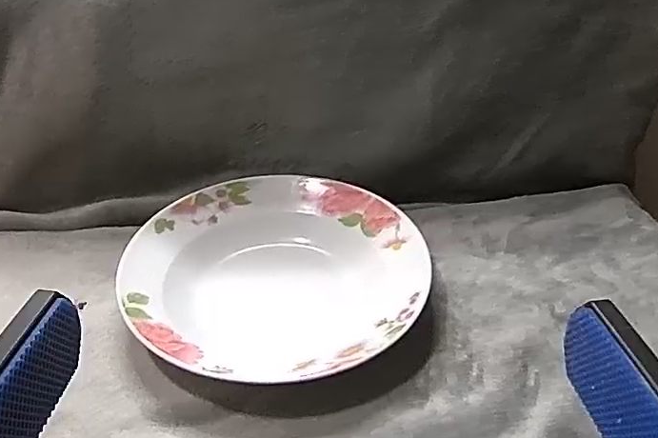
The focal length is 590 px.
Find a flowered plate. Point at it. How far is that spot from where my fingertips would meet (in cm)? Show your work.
Where the fingertips would meet: at (323, 295), depth: about 12.9 cm
Flowered plate: at (258, 278), depth: about 35.4 cm
Forward = object depth - fingertip depth = 35.4 - 12.9 = 22.5 cm
Right of the fingertips: about -3.8 cm
Down from the fingertips: about 5.3 cm
Total distance = sqrt(forward^2 + right^2 + down^2) = sqrt(22.5^2 + (-3.8)^2 + 5.3^2) = 23.4 cm
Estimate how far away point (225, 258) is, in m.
0.366
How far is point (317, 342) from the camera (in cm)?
30.1
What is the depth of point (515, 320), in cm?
31.4
